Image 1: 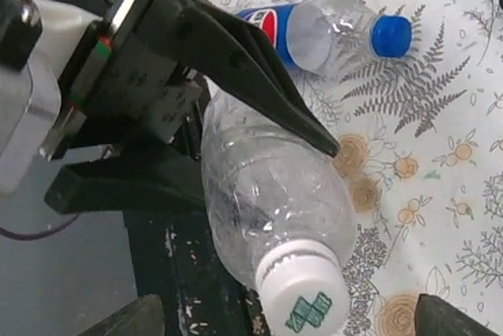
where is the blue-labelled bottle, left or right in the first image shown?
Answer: right
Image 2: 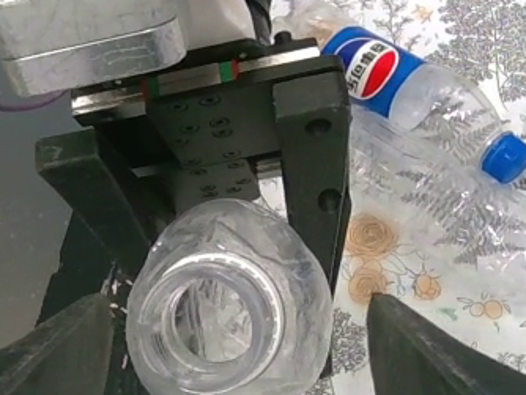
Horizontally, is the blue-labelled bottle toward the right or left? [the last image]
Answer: right
